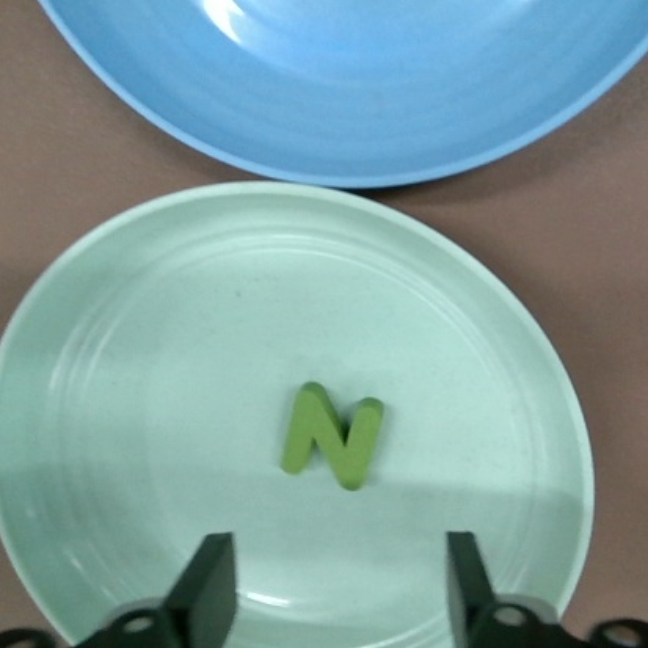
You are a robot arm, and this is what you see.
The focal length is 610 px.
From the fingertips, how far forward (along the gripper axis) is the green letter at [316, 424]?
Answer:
Approx. 0.036 m
